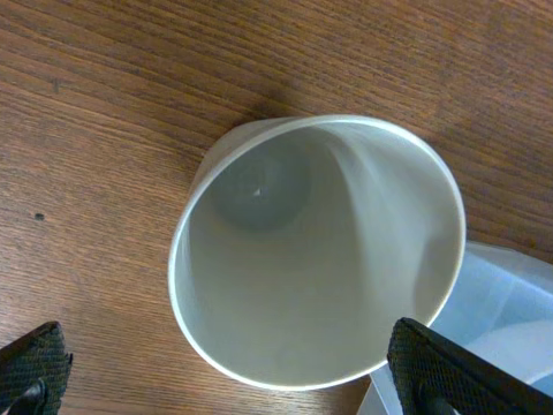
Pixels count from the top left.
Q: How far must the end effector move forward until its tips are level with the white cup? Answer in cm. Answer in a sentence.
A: Along where the gripper points, the separation between its tips and the white cup is 6.3 centimeters.
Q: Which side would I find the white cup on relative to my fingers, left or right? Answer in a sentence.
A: Aligning the TCP with the white cup requires a shift to the right.
